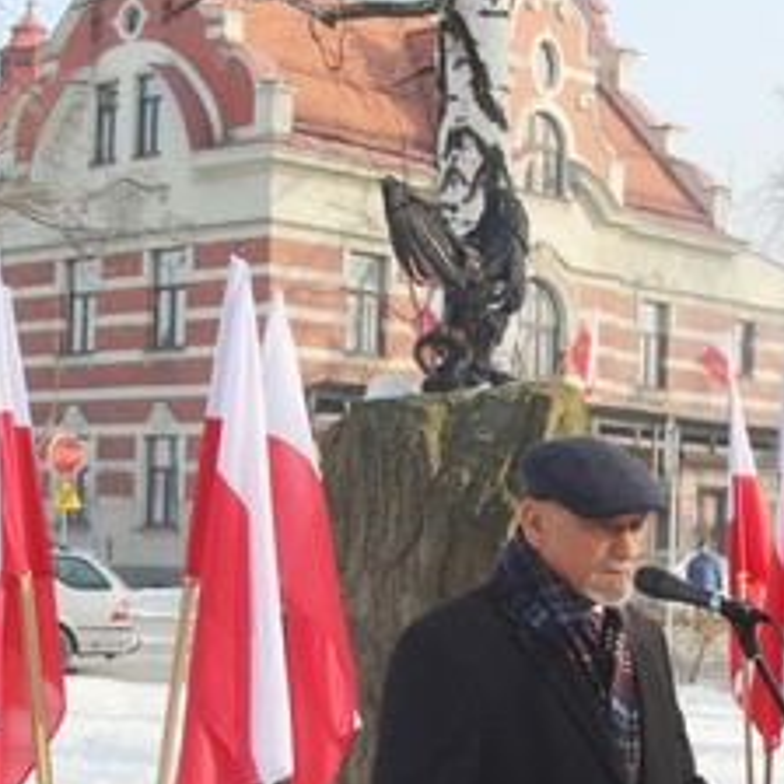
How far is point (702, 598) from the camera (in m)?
3.387
